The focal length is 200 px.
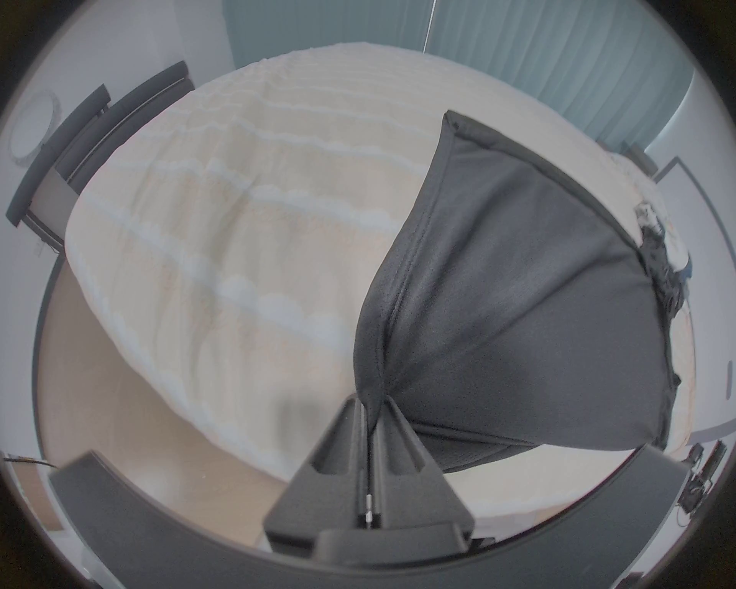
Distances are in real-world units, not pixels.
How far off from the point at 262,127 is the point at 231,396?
0.25 m

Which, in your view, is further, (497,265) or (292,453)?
(497,265)

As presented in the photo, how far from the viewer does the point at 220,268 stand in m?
0.10

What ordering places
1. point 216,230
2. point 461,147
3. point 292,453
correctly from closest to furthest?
point 292,453 → point 216,230 → point 461,147

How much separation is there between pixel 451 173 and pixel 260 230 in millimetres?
157

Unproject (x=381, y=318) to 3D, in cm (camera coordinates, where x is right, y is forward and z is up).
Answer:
(0.7, 10.1, -1.2)

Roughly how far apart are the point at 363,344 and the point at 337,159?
14.9 centimetres

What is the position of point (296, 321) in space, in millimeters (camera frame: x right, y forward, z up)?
(-37, 101, -14)

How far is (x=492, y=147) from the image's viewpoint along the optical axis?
6.59 inches

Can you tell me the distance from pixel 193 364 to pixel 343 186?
0.15 meters

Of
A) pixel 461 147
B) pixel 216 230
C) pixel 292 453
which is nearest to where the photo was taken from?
pixel 292 453

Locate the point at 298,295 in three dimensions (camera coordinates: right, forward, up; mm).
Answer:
(-38, 105, 0)

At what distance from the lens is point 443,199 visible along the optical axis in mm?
136

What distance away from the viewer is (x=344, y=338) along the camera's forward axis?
9.9cm

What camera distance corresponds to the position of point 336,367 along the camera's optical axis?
9.4 cm

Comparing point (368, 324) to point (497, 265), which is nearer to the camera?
point (368, 324)

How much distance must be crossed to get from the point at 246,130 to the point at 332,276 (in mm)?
202

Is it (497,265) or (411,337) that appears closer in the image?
(411,337)

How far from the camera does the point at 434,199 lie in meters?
0.14

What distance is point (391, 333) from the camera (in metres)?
0.10

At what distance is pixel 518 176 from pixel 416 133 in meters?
0.12

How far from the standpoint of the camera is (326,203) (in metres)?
0.13

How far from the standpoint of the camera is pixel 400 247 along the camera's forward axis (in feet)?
0.39
